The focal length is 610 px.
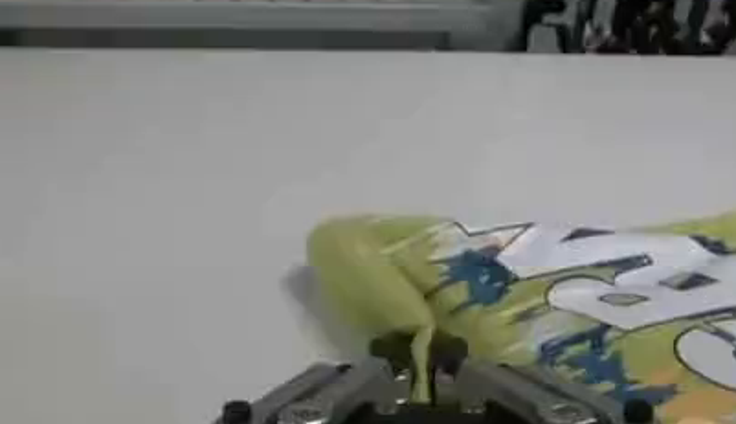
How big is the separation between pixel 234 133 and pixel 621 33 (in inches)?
35.77

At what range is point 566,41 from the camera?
3.781ft

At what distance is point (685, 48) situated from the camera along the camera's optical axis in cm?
118.3

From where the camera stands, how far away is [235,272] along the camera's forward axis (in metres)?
0.27

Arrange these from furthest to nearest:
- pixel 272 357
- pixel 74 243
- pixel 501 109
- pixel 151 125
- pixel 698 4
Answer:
pixel 698 4 > pixel 501 109 > pixel 151 125 > pixel 74 243 > pixel 272 357

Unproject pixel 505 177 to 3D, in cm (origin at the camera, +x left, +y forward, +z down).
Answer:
(-8.1, 35.2, -2.0)

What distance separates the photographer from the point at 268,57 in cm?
52.5

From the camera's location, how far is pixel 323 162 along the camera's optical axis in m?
0.36

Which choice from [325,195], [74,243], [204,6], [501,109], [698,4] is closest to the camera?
[74,243]

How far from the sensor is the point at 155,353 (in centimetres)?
22.3

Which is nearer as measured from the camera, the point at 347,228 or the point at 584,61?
the point at 347,228

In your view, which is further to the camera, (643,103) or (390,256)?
(643,103)

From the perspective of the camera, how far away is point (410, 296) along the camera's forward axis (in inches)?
8.98

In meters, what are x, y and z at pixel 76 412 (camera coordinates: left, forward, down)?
(0.095, 0.200, 0.065)

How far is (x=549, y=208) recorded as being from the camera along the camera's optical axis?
325mm

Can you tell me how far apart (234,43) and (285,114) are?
0.91 m

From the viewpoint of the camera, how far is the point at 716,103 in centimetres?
48.2

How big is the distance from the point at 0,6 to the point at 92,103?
2.087 feet

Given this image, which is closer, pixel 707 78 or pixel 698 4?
pixel 707 78

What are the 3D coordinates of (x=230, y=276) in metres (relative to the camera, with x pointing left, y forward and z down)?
(0.059, 0.264, 0.028)

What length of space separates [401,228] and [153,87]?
0.902 ft

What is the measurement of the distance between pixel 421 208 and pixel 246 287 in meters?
0.11

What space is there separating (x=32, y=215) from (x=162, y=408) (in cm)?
14.9
